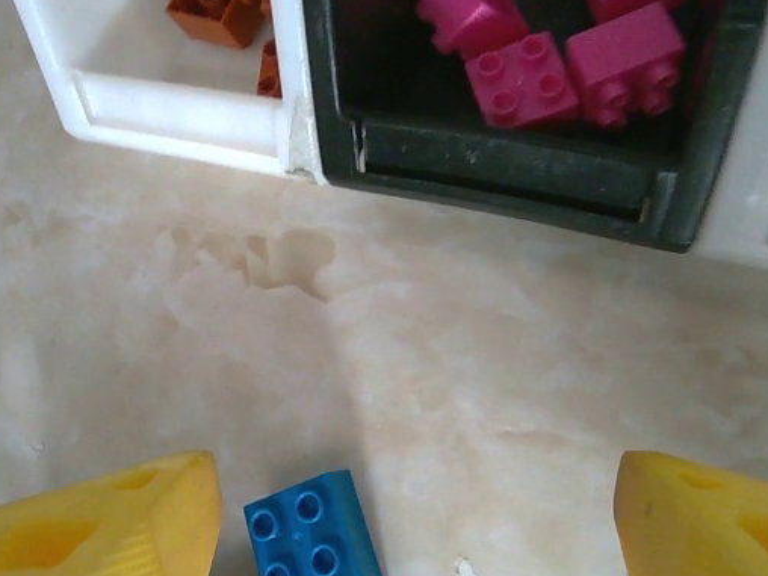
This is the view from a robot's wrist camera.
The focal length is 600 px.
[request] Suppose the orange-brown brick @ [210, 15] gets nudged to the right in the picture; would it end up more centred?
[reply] Yes
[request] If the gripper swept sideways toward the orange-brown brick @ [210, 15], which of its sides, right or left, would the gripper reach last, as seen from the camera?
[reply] Left
